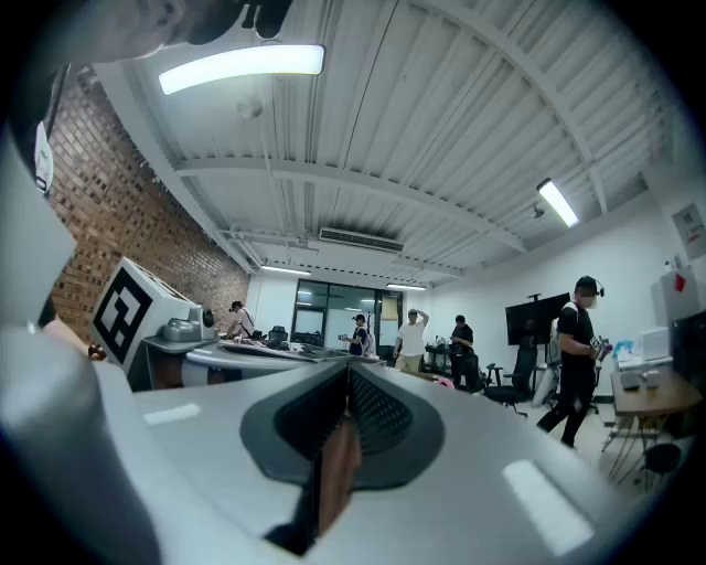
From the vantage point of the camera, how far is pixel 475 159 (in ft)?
4.93

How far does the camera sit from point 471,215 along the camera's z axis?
227.6 centimetres

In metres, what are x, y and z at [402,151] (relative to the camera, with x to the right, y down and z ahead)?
(0.570, -1.396, 1.653)

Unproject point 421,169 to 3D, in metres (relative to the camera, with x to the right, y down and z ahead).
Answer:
(0.865, -1.287, 1.816)

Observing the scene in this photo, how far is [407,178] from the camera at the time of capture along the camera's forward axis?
197.4cm

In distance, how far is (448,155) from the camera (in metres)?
1.56

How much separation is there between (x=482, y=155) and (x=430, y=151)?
2.126 ft

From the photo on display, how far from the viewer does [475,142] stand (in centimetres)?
132.7

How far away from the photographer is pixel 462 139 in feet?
4.41

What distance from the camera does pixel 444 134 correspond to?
4.440 feet

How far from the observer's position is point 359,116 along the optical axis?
134.2 centimetres

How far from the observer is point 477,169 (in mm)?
1615

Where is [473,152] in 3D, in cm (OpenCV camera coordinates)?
(140.8, -138.9, 144.0)
